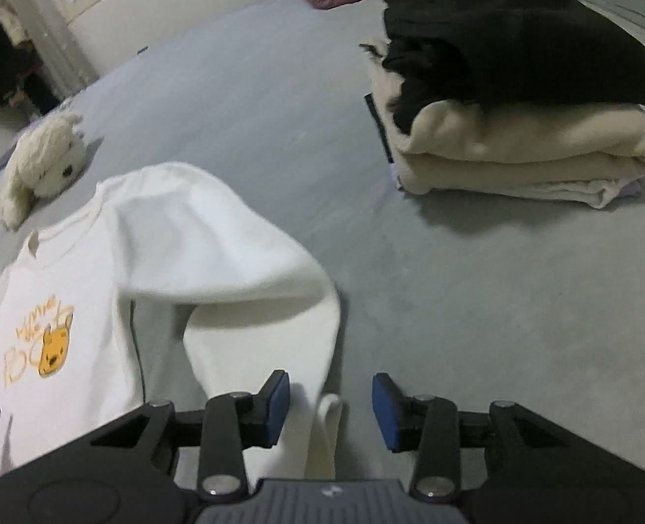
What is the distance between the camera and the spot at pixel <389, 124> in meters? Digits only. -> 0.193
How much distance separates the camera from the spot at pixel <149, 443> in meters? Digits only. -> 0.065
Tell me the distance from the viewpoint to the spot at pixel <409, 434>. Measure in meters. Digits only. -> 0.086
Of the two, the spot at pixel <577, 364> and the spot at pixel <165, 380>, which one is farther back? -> spot at pixel <165, 380>
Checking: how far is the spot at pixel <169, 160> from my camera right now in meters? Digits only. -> 0.375
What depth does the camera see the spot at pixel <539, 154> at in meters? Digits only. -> 0.170
